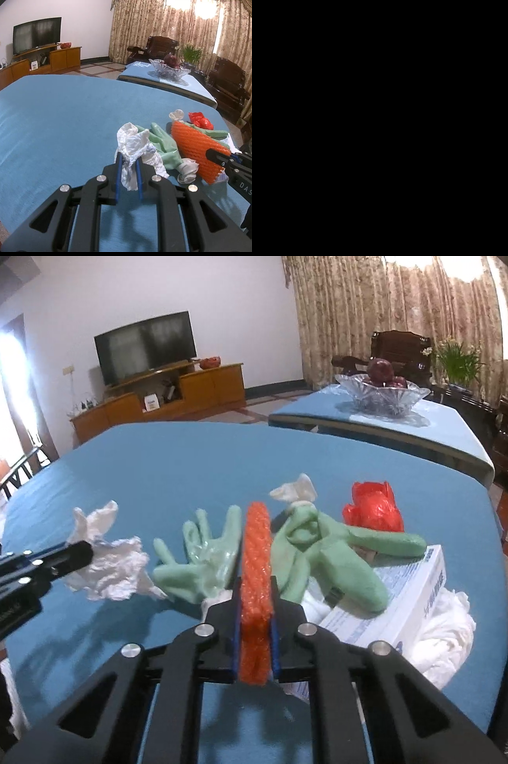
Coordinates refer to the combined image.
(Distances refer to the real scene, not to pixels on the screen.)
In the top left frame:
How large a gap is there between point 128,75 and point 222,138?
0.531 metres

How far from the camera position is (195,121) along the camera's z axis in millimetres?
274

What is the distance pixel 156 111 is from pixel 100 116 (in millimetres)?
161

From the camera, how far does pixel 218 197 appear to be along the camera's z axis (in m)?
0.142

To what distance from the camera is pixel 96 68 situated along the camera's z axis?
8.594 ft

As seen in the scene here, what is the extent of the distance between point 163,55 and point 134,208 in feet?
7.347

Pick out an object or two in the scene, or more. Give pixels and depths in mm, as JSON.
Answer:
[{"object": "blue table", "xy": [50, 125], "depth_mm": 246}]

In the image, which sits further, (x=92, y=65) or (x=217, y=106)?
(x=92, y=65)

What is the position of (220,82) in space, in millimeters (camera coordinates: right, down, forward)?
(1838, -872, 1666)

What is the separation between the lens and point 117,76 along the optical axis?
86.47 inches

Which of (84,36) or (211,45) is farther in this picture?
(84,36)

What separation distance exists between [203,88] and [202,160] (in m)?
0.719

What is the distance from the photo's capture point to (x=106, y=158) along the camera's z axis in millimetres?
200

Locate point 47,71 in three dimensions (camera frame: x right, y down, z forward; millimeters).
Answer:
(-1680, -1167, 1938)

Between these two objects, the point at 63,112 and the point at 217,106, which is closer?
the point at 63,112

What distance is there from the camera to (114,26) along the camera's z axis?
277.7 cm

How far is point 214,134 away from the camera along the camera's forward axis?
215 mm

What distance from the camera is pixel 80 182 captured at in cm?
15.8
